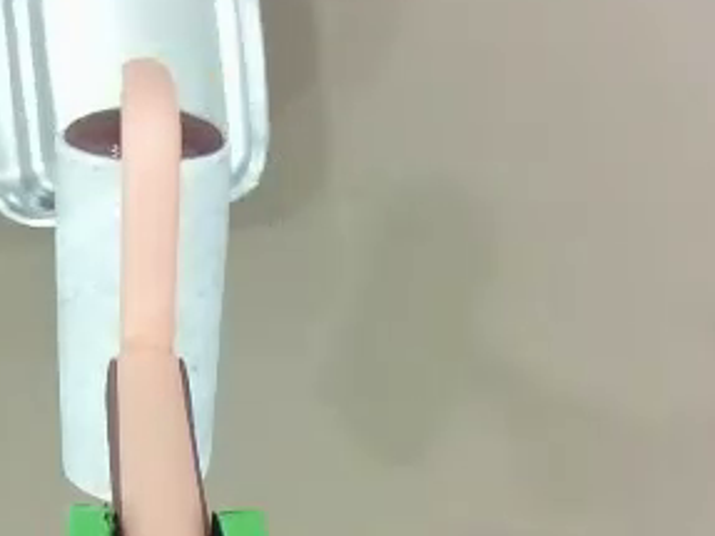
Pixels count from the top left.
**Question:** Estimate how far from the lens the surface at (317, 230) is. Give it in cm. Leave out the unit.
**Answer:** 44

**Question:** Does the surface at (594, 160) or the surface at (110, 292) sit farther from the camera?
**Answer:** surface at (594, 160)

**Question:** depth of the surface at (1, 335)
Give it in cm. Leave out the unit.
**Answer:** 43

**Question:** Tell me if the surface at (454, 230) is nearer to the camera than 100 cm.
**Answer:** Yes.

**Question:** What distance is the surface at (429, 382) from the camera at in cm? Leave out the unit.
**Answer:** 45

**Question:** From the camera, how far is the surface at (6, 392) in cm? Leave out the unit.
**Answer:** 43

